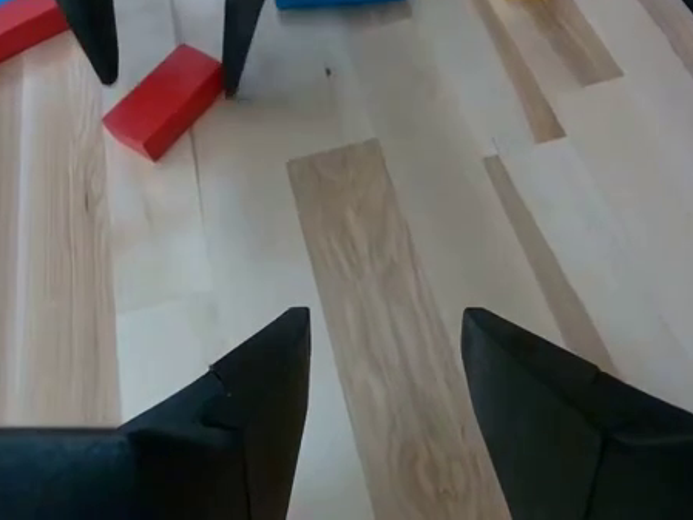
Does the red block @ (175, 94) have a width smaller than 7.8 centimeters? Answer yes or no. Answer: yes
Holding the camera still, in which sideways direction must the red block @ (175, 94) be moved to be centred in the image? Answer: right
